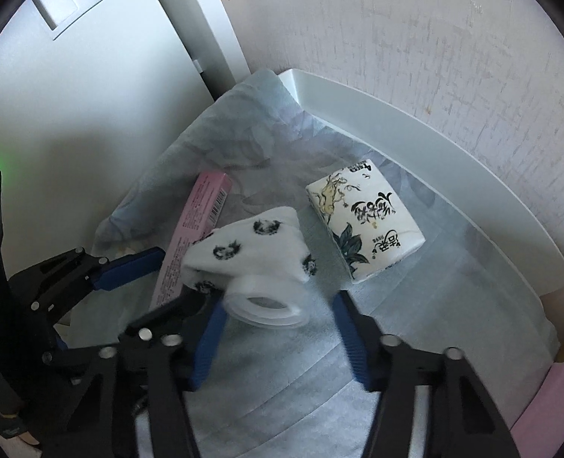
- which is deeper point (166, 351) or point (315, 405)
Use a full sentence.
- Measured from the camera, the farther of point (166, 351) and point (315, 405) is point (315, 405).
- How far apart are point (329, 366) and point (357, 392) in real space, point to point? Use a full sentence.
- Measured in 3D, the distance from point (329, 366) to point (357, 392) is 2 centimeters.
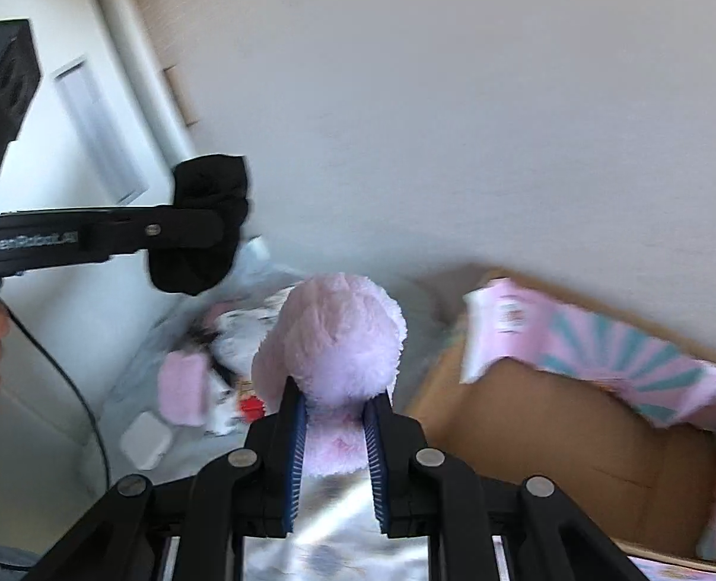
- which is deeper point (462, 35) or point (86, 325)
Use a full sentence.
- Measured from the camera, the farther of point (462, 35) and point (86, 325) is point (86, 325).
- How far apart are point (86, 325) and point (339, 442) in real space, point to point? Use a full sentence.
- Measured in 3D, the distance from point (86, 325) to point (339, 442) is 41 centimeters.
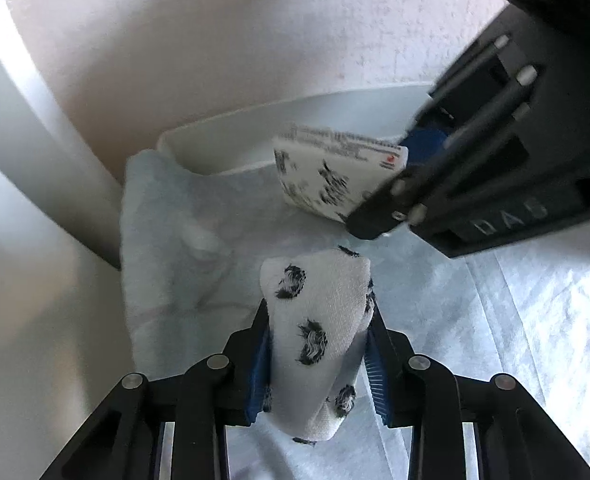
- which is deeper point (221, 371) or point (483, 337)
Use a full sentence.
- Measured from the camera, the farther of point (221, 371) and point (483, 337) is point (483, 337).
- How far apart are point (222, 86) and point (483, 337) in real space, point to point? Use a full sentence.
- Measured in 3D, the distance from point (222, 86) to point (483, 337) is 28 centimeters.
